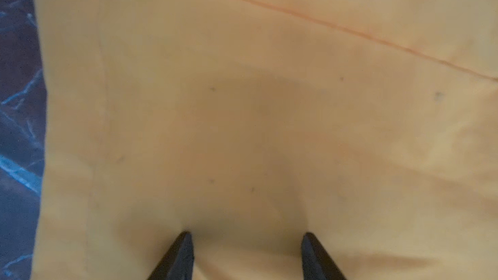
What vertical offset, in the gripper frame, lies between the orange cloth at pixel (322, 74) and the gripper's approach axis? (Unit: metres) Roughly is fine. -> 0.06 m up.
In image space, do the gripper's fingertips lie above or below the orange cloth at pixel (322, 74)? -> Below.
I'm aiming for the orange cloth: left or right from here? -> Right.
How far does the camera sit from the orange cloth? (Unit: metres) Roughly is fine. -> 0.08 m.
